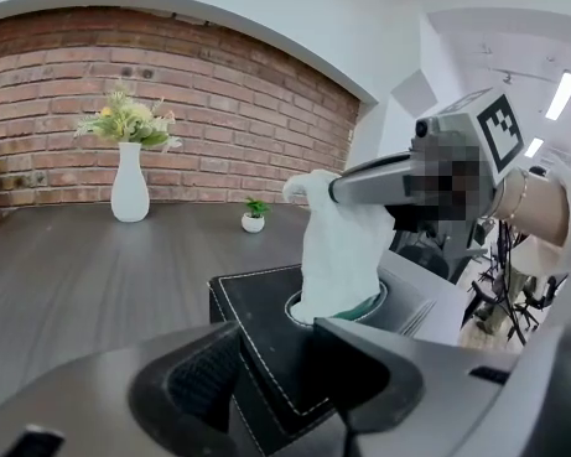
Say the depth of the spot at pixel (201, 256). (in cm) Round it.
Roughly 34 cm.
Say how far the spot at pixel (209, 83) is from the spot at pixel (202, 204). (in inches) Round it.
Roughly 18 in.
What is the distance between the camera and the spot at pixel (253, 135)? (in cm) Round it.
Roughly 72 cm.
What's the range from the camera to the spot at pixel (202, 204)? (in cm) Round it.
Roughly 66 cm.
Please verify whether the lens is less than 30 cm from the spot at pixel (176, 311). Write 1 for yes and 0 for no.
1
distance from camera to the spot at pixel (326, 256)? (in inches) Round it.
Roughly 5 in.
